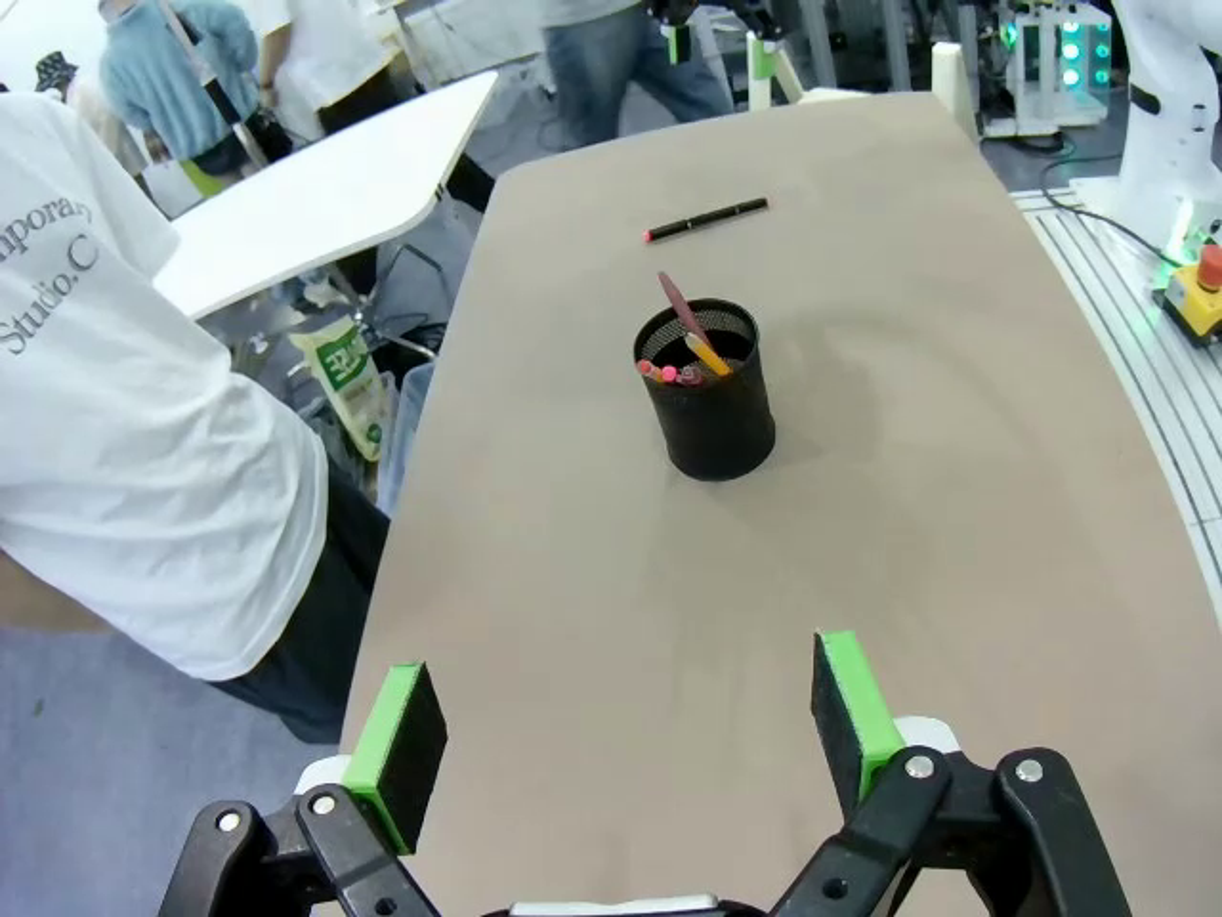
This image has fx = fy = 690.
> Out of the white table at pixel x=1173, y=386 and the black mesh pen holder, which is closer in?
the black mesh pen holder
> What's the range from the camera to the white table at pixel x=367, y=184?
1.060 m
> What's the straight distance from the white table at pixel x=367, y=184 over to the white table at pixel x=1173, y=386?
1.200 m
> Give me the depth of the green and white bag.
1.789 m
